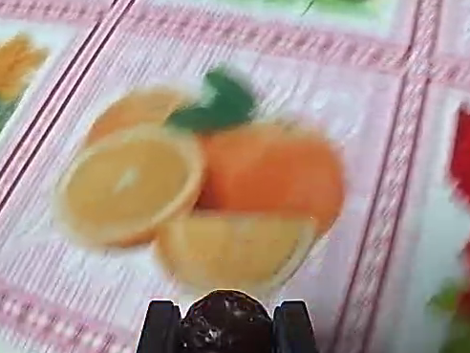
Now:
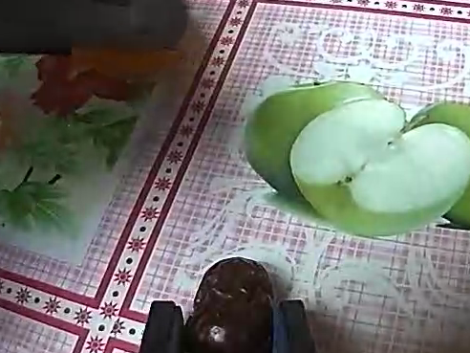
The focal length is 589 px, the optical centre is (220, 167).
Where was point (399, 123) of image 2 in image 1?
out of view
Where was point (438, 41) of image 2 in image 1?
out of view
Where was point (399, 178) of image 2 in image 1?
out of view
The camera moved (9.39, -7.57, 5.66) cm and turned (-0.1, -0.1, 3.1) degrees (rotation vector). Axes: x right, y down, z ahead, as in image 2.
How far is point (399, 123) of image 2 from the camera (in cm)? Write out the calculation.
In image 1: out of view, so can't triangulate
Depth by eye ≈ 15.4 cm
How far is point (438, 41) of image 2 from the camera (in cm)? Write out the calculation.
In image 1: out of view, so can't triangulate
Depth by eye ≈ 16.8 cm
